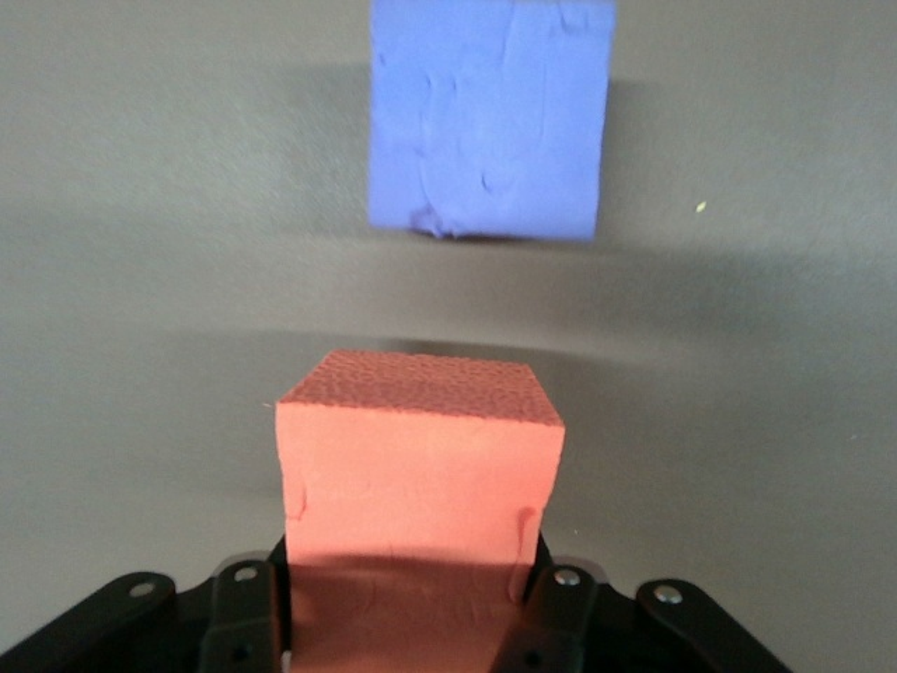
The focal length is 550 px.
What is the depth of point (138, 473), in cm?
23.3
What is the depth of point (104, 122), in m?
0.203
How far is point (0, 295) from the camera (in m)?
0.219
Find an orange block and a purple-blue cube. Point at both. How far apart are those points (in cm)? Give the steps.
Orange block: pixel (418, 459), depth ~ 11.2 cm
Purple-blue cube: pixel (491, 87), depth ~ 13.9 cm
Offset in the image plane ~ 9.1 cm
Depth offset = 13.9 - 11.2 = 2.7 cm
Distance = sqrt(offset in the image plane**2 + depth offset**2) = sqrt(9.1**2 + 2.7**2) = 9.5 cm
